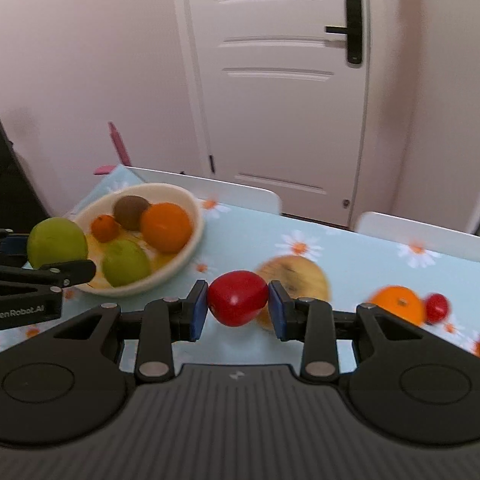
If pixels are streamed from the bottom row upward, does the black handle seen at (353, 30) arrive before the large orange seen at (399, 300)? no
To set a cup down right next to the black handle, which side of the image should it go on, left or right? right
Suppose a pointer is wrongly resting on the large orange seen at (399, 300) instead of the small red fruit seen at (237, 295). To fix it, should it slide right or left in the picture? left
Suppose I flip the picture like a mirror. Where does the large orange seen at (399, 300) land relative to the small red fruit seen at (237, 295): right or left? left
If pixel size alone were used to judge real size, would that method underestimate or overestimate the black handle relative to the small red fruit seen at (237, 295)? underestimate
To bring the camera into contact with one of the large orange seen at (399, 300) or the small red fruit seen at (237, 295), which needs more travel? the large orange
